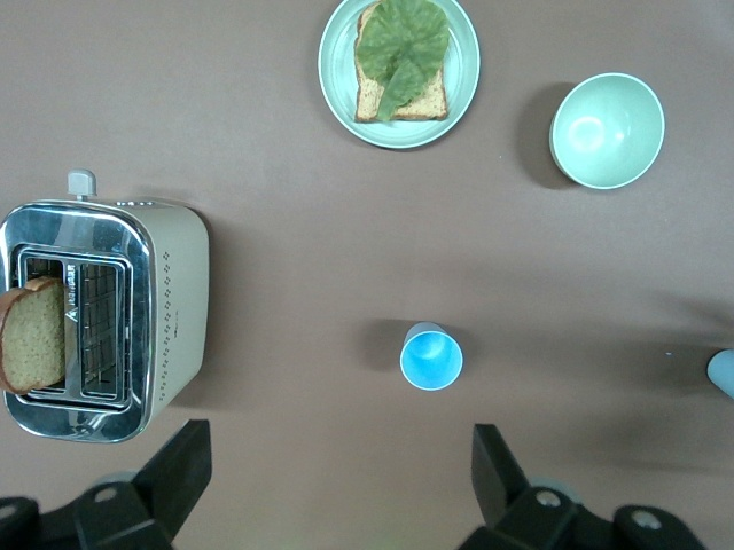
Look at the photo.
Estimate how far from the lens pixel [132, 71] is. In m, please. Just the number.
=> 0.563
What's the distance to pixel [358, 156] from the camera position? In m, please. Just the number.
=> 0.584
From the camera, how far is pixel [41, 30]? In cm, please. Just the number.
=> 55.3
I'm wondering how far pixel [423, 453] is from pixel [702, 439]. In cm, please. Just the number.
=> 42.0
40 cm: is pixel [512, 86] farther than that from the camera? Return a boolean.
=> True
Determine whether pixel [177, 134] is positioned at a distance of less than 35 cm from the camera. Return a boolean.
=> False
